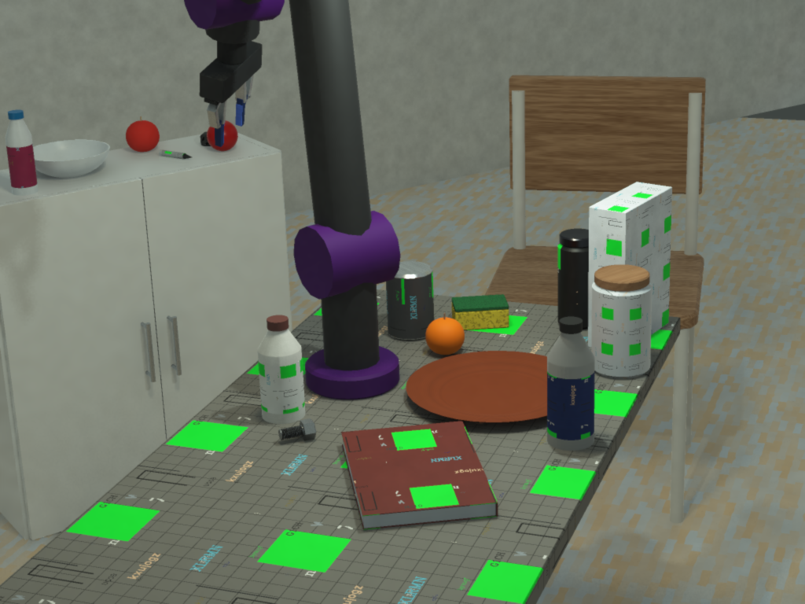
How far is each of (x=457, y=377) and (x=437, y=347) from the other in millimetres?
91

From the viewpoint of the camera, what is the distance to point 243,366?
346.3 cm

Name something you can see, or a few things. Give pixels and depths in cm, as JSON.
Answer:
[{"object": "bottle", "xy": [571, 389], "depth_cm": 205.3}, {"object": "bolt", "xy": [300, 430], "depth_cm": 213.6}]

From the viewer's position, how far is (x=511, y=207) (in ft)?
17.82

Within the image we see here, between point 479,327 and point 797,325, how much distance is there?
2036mm

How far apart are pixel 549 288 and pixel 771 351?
1.08 m

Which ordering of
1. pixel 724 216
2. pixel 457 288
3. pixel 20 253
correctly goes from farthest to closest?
pixel 724 216 → pixel 457 288 → pixel 20 253

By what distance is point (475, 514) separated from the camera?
75.41 inches

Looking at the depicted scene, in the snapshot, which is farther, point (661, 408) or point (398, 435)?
point (661, 408)

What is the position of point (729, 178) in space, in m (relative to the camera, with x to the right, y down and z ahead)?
(1.176, -0.446, 5.676)

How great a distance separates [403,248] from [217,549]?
3.22 metres

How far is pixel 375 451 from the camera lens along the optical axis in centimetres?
205.6

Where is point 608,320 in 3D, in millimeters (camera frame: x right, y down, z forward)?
(296, 27, 2272)

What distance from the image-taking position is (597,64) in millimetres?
6021

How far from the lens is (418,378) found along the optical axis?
229.1 centimetres

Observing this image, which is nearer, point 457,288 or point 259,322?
point 259,322

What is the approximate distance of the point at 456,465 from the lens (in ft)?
6.59

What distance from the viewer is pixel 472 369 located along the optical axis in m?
2.33
